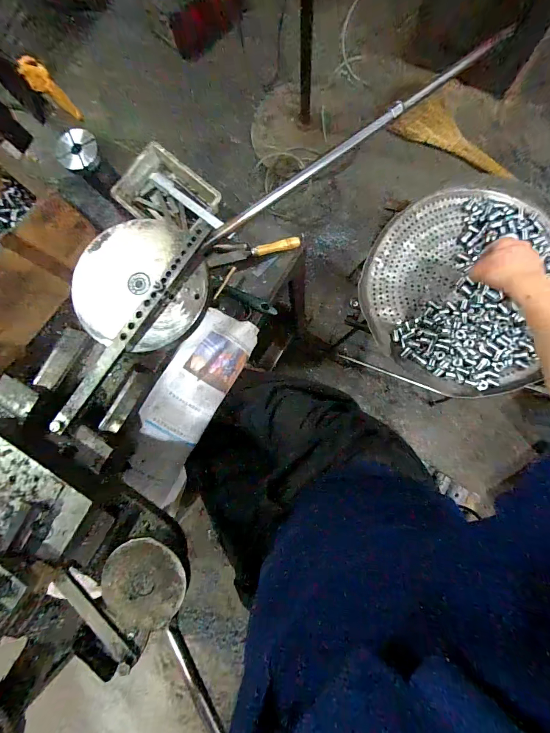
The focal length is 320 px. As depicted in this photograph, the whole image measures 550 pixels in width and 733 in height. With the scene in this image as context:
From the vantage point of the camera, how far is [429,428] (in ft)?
4.008

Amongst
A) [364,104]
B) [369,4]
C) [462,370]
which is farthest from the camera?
[364,104]

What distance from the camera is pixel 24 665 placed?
0.548m

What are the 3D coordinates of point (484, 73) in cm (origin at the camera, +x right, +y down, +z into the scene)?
(86.1, -120.2, 133.1)

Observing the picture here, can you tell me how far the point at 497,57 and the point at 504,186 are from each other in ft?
1.673

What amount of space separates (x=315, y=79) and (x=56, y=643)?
1.798m

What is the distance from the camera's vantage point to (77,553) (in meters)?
0.394

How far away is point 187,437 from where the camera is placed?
0.558 meters

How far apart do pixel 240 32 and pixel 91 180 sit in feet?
3.699

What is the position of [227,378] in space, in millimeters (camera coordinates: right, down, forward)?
(-83, 22, 572)

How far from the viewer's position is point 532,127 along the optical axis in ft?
4.338

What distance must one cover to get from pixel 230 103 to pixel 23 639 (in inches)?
69.74

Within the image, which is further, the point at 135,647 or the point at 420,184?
the point at 420,184

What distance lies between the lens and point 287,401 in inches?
23.53

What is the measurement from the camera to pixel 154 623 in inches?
14.74

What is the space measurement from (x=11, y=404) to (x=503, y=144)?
6.312ft

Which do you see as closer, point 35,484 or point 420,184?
point 35,484

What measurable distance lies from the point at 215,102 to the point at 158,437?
1.471 meters

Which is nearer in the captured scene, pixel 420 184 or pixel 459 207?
pixel 459 207

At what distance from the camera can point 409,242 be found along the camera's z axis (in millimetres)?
614

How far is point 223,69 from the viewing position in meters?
1.289

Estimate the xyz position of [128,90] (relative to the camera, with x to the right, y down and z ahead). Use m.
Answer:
(-0.562, -1.056, 1.239)

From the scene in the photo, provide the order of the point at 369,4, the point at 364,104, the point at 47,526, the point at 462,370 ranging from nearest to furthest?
the point at 47,526
the point at 462,370
the point at 369,4
the point at 364,104
